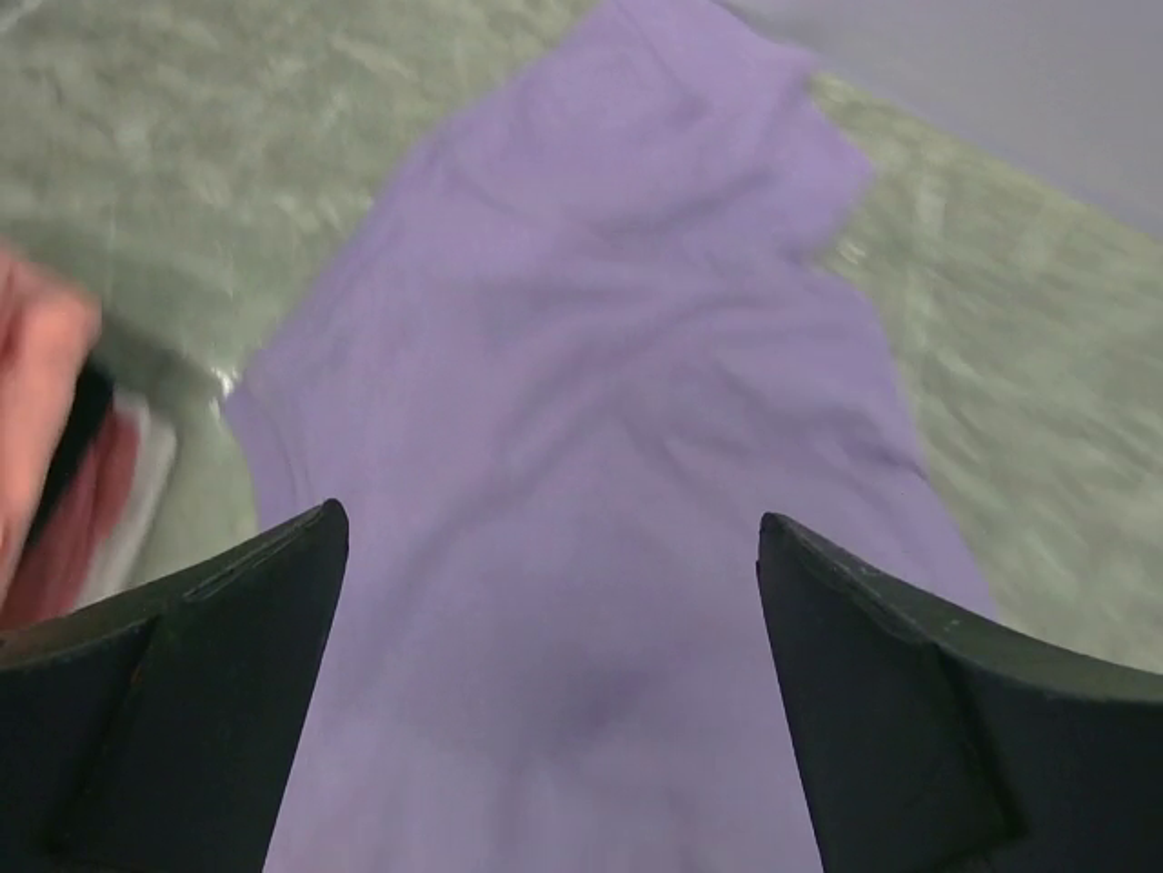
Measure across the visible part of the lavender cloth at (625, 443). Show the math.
True size ≈ 33.0 cm
Edges: (256, 477), (907, 418)
Apparent size = √((907 - 256)² + (477 - 418)²) = 654 px
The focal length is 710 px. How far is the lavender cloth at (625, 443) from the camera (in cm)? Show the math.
Distance = focal length · true size / apparent size = 710 · 33.0 / 654 = 35.8 cm
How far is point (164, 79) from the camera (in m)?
0.319
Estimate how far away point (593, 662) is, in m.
0.339
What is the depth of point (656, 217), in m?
0.363
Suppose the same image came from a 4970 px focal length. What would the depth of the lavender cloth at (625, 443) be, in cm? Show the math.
Distance = focal length · true size / apparent size = 4970 · 33.0 / 654 = 250.8 cm
